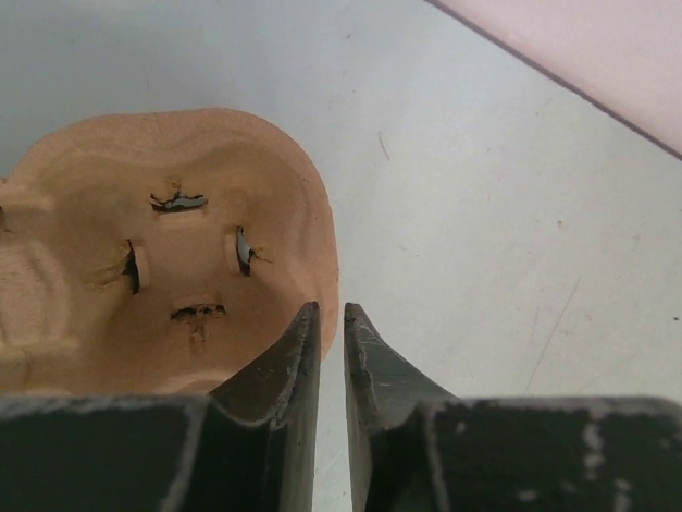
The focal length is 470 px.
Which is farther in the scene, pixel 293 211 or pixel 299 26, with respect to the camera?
pixel 299 26

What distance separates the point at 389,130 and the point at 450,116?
1.39 inches

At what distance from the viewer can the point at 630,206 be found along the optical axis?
0.935 feet

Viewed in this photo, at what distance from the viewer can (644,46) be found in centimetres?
21.1

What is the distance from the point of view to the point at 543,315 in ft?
0.921

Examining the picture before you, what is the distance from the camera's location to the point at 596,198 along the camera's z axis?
0.279 m

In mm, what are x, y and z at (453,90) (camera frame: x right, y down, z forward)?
(60, -88, 251)

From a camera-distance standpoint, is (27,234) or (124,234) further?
(124,234)

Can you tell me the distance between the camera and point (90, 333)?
160 millimetres

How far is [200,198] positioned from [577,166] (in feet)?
0.703

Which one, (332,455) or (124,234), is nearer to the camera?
(124,234)

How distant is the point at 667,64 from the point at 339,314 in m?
0.196

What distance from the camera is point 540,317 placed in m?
0.280

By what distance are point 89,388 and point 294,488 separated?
119 millimetres

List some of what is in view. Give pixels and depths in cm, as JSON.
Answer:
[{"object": "pulp carrier", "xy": [145, 211], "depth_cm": 18.5}]

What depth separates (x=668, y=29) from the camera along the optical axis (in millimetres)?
194

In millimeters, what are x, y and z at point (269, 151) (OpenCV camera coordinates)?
(-25, -35, 158)

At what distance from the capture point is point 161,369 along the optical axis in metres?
0.161
